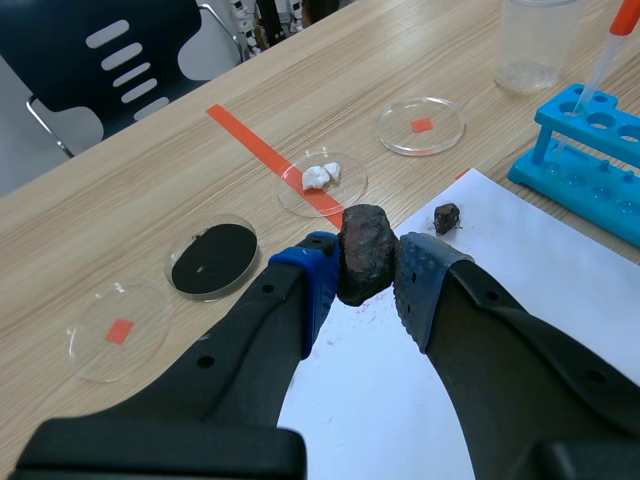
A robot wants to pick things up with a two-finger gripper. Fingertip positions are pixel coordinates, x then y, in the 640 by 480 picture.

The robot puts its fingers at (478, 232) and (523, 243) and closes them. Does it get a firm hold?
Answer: No

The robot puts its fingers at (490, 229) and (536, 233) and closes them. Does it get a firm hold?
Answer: No

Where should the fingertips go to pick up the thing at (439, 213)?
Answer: [[420, 221], [471, 226]]

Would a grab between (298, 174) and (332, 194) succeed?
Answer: Yes

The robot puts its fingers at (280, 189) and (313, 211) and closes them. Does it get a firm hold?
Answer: No

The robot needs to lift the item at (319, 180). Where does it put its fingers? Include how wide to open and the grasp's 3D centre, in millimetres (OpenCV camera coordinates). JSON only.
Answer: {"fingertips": [[294, 194], [349, 164]], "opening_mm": 64, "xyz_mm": [-2, -68, 391]}

